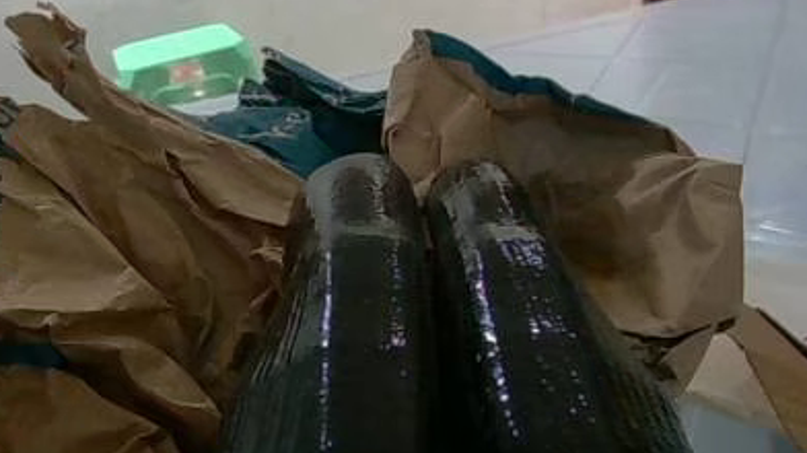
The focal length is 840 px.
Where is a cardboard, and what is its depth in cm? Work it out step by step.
Pixel: (639, 213)
Edges: (411, 48), (740, 302)
Size in pixels = √((740 - 411)² + (302 - 48)²) = 416 px
Physical size ≈ 5.8 cm
Depth = focal length · physical size / size in pixels = 840 · 5.8 / 416 = 11.7 cm
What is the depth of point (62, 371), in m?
0.09
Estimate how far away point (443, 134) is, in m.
0.12
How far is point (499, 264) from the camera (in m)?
0.07
